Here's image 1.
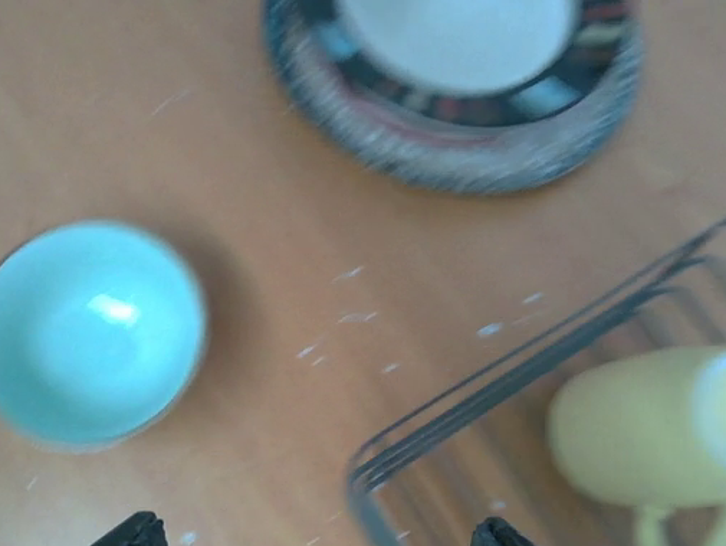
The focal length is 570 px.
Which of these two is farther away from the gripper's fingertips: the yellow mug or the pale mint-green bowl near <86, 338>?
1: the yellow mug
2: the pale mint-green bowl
2: the pale mint-green bowl
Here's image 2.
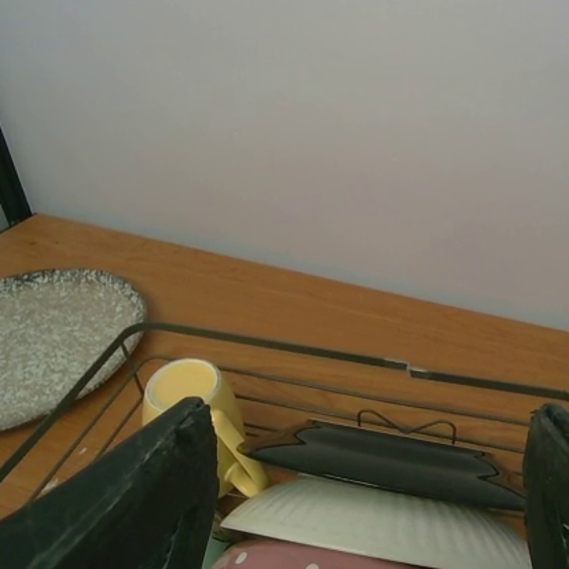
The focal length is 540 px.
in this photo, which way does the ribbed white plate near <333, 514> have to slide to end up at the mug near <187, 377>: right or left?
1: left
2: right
1: left
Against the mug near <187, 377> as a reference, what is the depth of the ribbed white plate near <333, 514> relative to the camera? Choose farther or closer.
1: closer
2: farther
1: closer
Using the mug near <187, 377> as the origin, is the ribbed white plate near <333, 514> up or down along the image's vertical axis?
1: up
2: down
2: down
